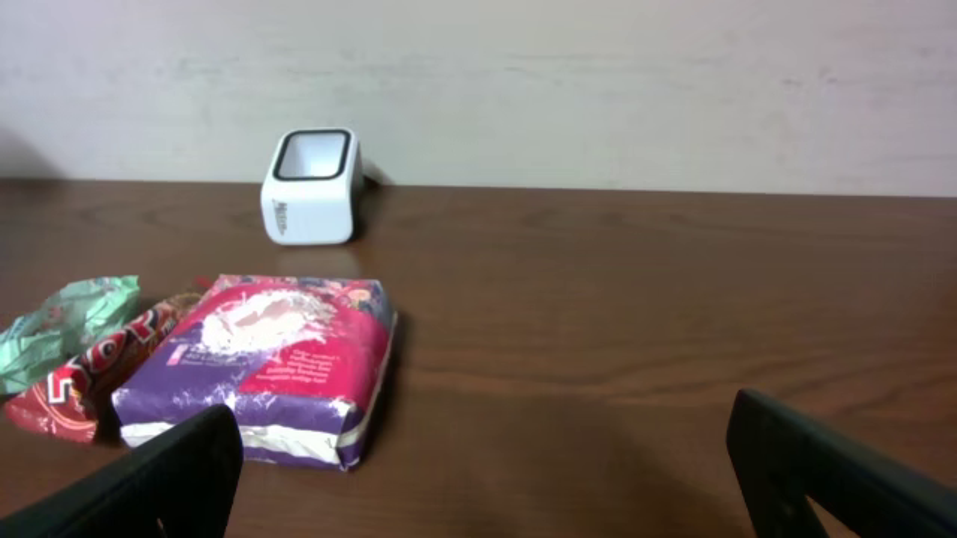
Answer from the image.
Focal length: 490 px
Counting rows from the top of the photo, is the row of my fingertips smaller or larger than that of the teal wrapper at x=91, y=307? larger
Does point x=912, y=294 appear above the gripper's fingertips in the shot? yes
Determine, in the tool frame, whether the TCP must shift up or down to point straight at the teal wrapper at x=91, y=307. down
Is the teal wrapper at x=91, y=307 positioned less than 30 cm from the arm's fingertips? no
